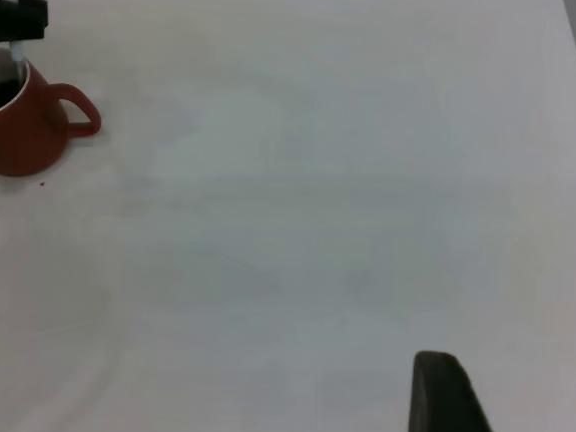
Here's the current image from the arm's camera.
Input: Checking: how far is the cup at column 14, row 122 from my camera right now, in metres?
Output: 0.52 metres
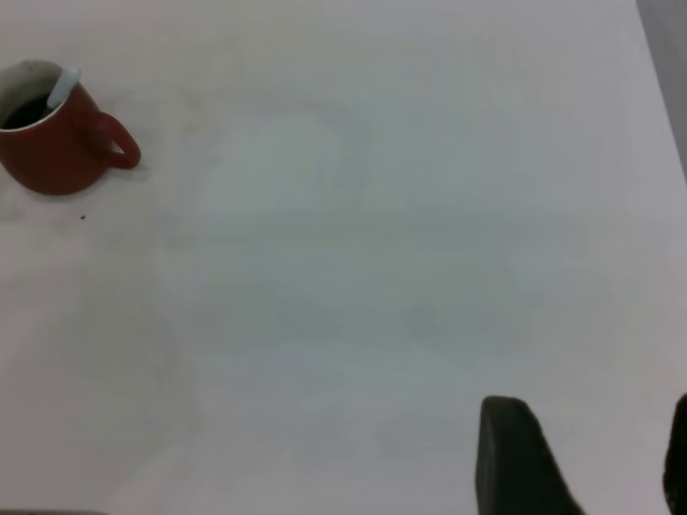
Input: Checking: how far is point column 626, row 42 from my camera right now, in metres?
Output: 0.65 metres
